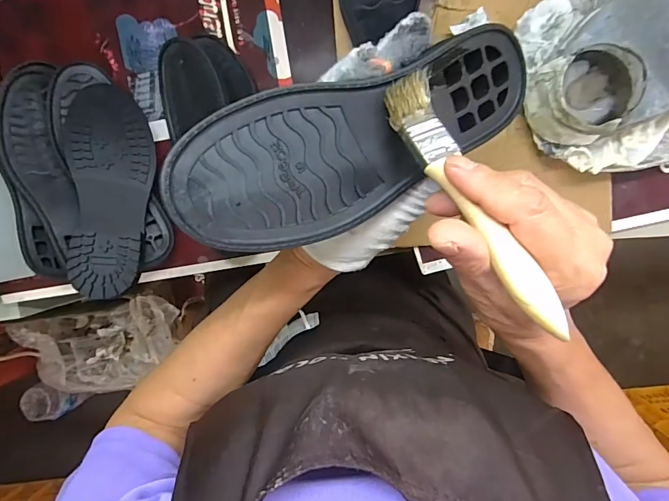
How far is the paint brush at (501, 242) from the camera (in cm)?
19.5
